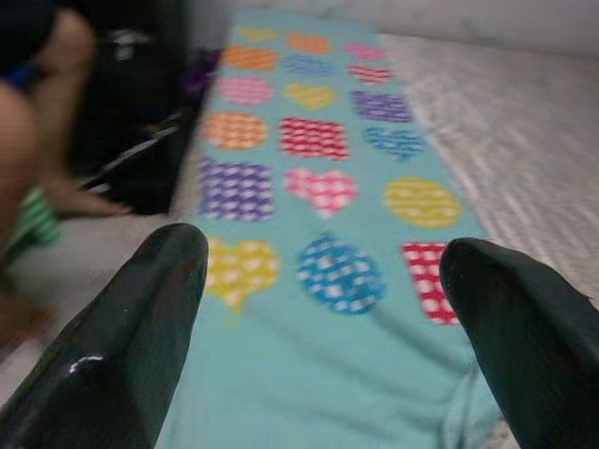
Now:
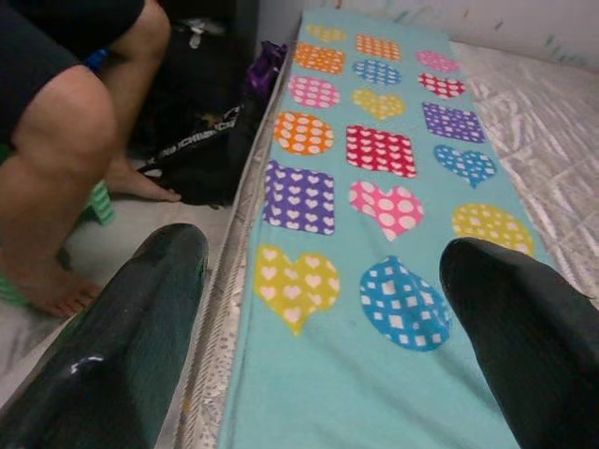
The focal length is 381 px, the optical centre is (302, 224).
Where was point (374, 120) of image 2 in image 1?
[306, 111]
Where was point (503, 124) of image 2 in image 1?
[428, 104]
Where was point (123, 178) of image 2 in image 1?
[66, 197]
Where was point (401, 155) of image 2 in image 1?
[333, 141]
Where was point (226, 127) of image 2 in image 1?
[165, 134]
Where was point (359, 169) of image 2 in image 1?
[293, 158]
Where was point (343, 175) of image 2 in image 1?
[278, 164]
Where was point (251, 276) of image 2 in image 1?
hidden
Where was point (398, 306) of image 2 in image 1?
[334, 277]
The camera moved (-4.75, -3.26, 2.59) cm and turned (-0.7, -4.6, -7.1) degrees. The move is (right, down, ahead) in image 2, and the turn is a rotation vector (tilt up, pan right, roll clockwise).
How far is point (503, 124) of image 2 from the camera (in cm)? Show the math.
Same point in image 1: (428, 104)
Lens distortion: small
Corrected for the turn = (428, 104) rotated by (0.7, 4.6, 7.1) degrees = (478, 114)
Disparity in x = 478 - 503 = -25 px
Pixels from centre = 478 - 302 = 176 px
Depth = (focal length × move right - pixels from centre × move ahead) / disparity = (381 × (-4.75) - 176 × 2.59) / (-25) = (-1809.75 - 455.84) / (-25) = -2265.59 / (-25) = 90.6 cm
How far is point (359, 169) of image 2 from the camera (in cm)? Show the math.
Same point in image 1: (293, 158)
Lens distortion: small
Corrected for the turn = (293, 158) rotated by (0.7, 4.6, 7.1) degrees = (332, 154)
Disparity in x = 332 - 359 = -27 px
Pixels from centre = 332 - 302 = 30 px
Depth = (focal length × move right - pixels from centre × move ahead) / disparity = (381 × (-4.75) - 30 × 2.59) / (-27) = (-1809.75 - 77.7) / (-27) = -1887.45 / (-27) = 69.9 cm
